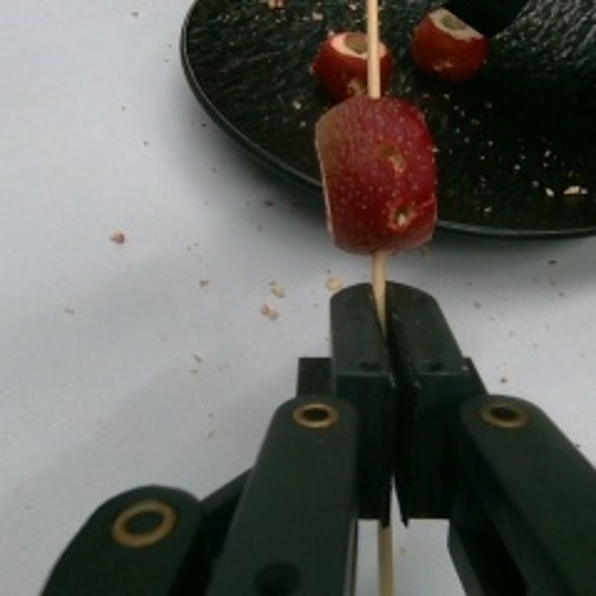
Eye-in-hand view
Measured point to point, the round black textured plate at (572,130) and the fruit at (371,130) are 0.17 meters apart.
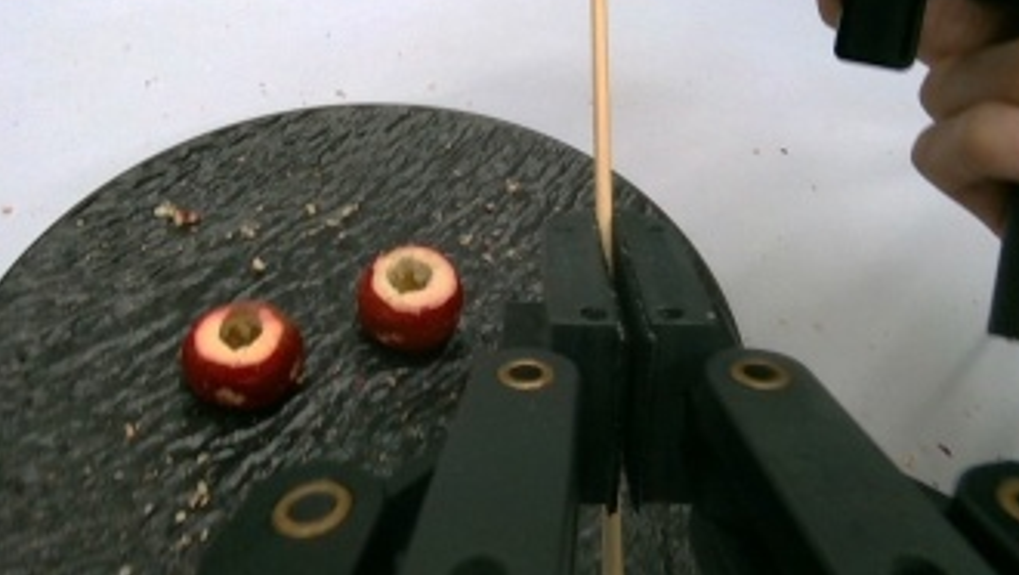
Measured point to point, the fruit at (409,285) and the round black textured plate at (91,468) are 0.09 meters apart.
